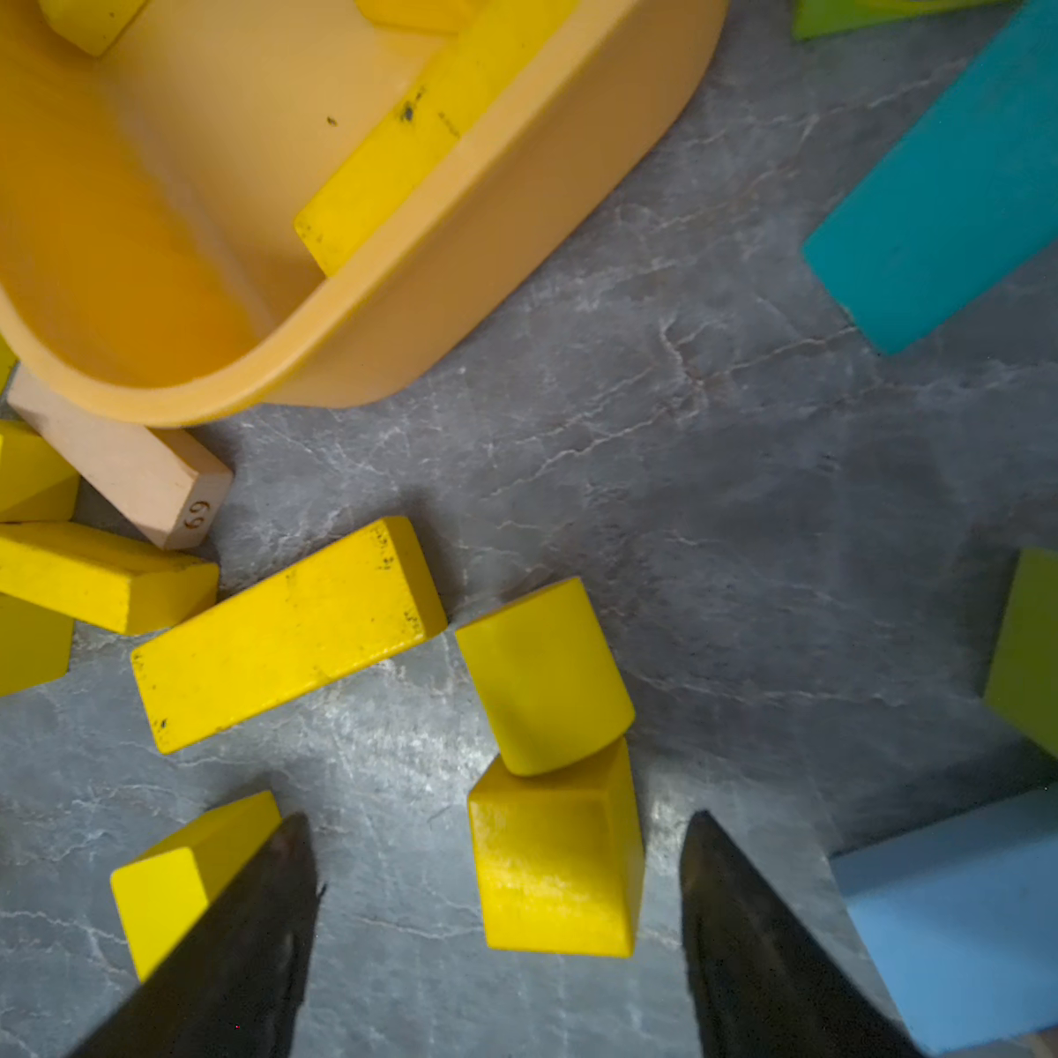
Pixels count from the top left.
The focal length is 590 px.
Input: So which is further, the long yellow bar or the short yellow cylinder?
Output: The long yellow bar, by depth.
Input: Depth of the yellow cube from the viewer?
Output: Around 11.5 centimetres.
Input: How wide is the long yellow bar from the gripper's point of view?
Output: Looks like 2.9 centimetres.
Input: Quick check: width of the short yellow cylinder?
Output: Probably around 2.8 centimetres.
